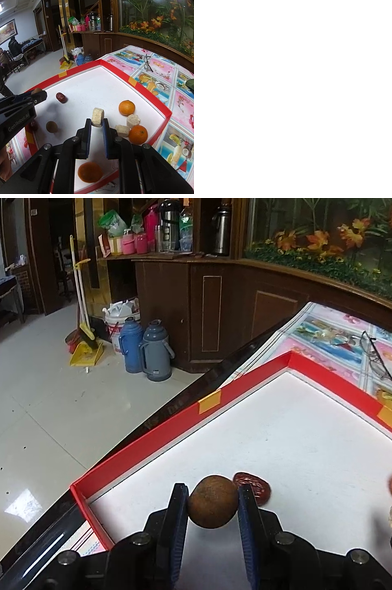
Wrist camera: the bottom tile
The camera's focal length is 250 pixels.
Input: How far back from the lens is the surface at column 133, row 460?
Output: 16.5 centimetres from the camera.
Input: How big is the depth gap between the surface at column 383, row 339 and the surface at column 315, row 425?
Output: 16.4 centimetres more distance.
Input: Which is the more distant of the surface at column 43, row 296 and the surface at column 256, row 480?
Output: I think the surface at column 43, row 296.
